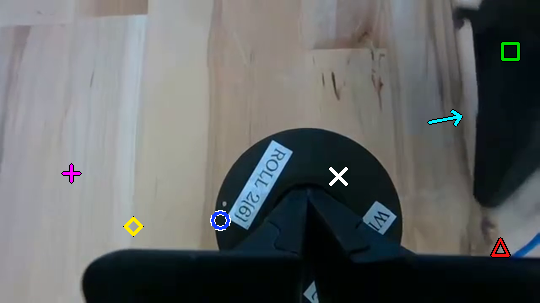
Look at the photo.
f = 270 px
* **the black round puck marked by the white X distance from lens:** 11 centimetres.
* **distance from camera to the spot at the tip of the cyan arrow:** 13 centimetres.
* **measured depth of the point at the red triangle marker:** 12 centimetres.
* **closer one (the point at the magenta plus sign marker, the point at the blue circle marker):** The point at the blue circle marker.
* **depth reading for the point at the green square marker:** 9 centimetres.
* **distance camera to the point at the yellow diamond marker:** 13 centimetres.
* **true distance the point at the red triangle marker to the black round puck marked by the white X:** 8 centimetres.
